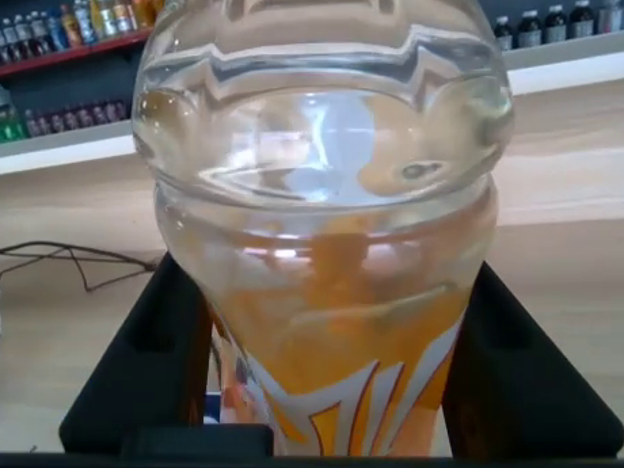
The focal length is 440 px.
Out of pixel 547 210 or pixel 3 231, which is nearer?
pixel 547 210

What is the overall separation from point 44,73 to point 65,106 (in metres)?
0.157

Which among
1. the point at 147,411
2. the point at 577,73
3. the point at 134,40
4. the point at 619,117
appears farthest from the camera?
the point at 134,40

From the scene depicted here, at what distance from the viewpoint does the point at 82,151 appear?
0.447 metres

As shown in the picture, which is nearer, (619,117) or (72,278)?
(619,117)

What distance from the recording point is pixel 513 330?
8.3 centimetres

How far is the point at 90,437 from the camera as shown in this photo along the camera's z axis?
61 millimetres

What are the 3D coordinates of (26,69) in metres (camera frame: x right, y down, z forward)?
(-1.178, -0.678, 1.736)

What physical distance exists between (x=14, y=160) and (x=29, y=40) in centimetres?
160.8

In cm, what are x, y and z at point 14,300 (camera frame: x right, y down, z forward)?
(-37.8, 8.5, 53.7)

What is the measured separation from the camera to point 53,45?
5.649ft

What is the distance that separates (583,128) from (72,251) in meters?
0.624

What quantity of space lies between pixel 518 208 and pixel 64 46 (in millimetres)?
1911

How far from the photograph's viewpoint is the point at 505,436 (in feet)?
0.222

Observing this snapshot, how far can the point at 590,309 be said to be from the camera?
349mm

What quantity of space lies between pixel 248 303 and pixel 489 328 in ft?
0.149

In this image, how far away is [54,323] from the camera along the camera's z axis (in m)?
0.472

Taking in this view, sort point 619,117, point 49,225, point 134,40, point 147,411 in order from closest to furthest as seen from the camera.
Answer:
point 147,411 < point 619,117 < point 49,225 < point 134,40

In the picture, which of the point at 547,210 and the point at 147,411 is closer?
the point at 147,411

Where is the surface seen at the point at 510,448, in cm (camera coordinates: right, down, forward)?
(2.9, 3.1, 6.6)

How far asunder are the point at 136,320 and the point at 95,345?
1.302ft

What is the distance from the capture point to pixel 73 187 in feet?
1.910

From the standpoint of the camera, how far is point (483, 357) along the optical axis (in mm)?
77
